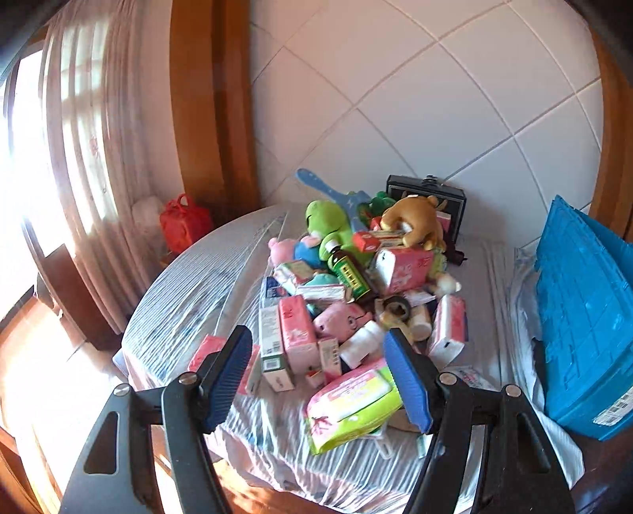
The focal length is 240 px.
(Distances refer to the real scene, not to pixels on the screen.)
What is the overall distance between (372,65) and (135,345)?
106.0 cm

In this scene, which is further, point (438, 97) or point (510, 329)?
point (438, 97)

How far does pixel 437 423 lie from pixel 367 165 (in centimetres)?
88.3

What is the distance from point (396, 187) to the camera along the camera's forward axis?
710 mm

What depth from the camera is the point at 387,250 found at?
1.435 ft

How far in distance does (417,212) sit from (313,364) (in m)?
0.333

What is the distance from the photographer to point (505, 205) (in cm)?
67.7

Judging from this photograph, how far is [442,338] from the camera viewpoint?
13.37 inches

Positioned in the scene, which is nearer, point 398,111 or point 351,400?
point 351,400

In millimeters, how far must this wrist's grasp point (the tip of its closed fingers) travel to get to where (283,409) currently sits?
282

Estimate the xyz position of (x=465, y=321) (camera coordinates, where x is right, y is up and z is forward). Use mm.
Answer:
(265, -99, 367)

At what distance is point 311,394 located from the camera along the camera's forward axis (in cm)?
35.3

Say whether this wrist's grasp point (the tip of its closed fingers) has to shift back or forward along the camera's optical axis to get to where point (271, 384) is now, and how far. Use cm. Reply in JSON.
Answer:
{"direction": "forward", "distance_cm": 21.2}

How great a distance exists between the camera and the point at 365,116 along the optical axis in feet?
2.372

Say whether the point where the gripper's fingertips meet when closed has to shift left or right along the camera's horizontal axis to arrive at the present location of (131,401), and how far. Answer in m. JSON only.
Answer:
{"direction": "left", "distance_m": 0.064}

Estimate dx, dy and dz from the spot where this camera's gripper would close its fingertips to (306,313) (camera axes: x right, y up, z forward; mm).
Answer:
(-15, -44, 260)

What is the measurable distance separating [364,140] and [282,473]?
951 millimetres

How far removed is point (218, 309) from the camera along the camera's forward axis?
50.6cm

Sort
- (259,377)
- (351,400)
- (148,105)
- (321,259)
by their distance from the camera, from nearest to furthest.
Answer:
(351,400) < (259,377) < (321,259) < (148,105)

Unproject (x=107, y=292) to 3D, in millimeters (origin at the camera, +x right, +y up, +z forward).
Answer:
(-1216, -158, 1032)

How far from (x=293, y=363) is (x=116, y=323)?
143.2cm

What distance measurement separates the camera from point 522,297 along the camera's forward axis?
477 millimetres

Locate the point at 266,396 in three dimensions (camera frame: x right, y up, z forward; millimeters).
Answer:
(-79, -211, 346)

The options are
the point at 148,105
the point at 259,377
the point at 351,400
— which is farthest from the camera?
the point at 148,105

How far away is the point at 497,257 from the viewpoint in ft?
2.132

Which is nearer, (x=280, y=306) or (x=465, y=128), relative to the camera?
(x=280, y=306)

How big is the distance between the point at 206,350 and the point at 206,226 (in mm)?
685
